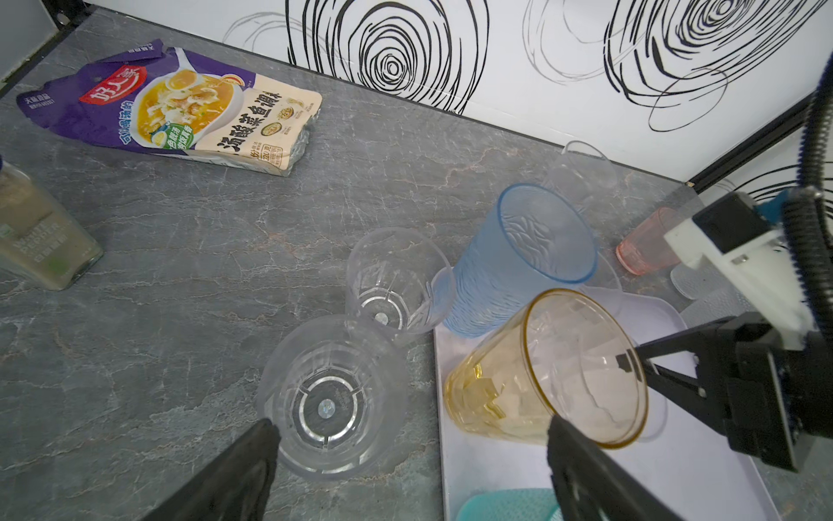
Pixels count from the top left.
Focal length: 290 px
how should u move the fingers to reach the soup packet located at (152,100) (side, height, depth)
Use inches.

Left by 10.9 in, up by 3.7 in and forward by 11.3 in

